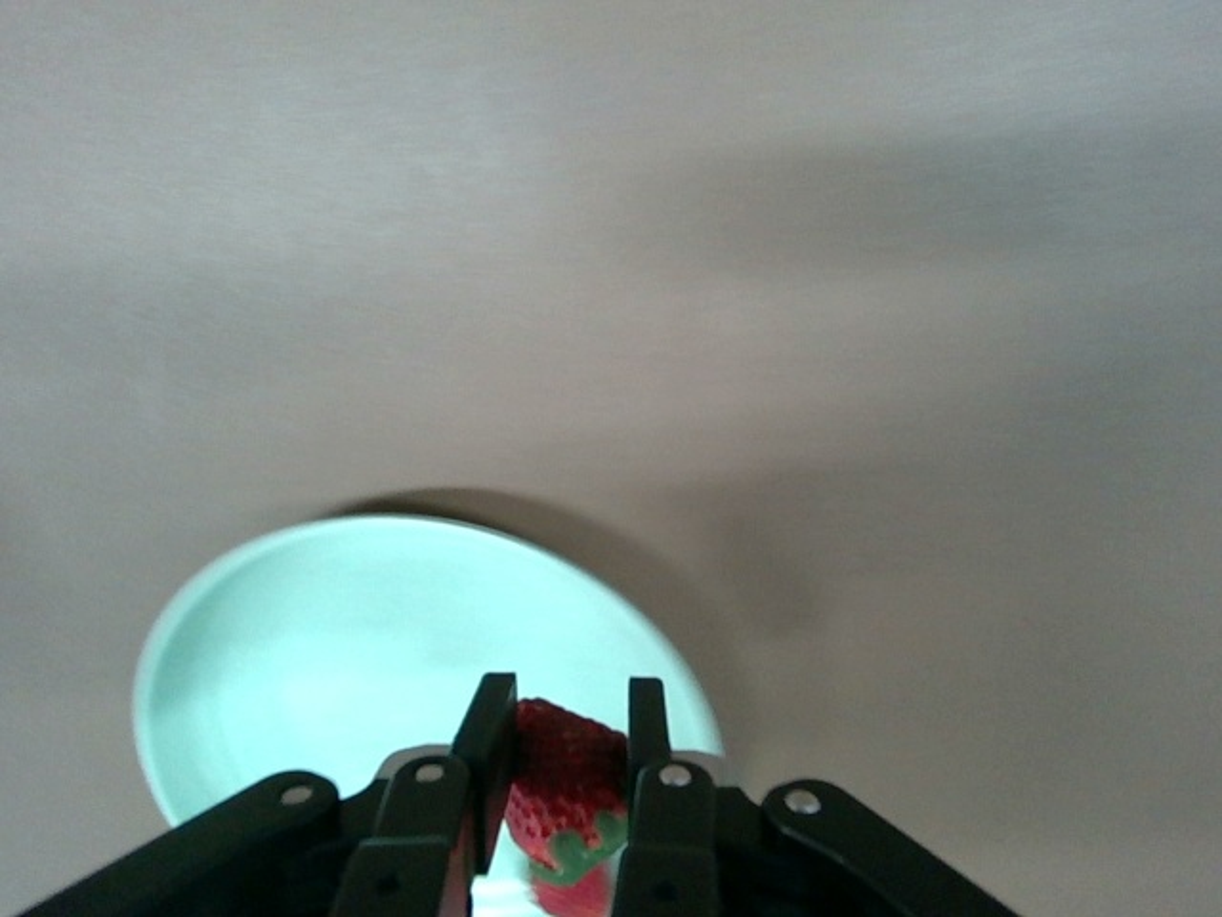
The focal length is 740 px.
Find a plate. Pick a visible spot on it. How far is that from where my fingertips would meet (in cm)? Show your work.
Where the fingertips would meet: pixel (570, 746), depth: about 16.4 cm
Plate: pixel (325, 648), depth: about 26.0 cm
Forward = object depth - fingertip depth = 26.0 - 16.4 = 9.6 cm
Right of the fingertips: about -9.3 cm
Down from the fingertips: about 0.2 cm
Distance = sqrt(forward^2 + right^2 + down^2) = sqrt(9.6^2 + (-9.3)^2 + 0.2^2) = 13.4 cm
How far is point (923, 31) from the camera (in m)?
0.19
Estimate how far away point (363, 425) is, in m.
0.23
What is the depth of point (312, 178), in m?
0.21
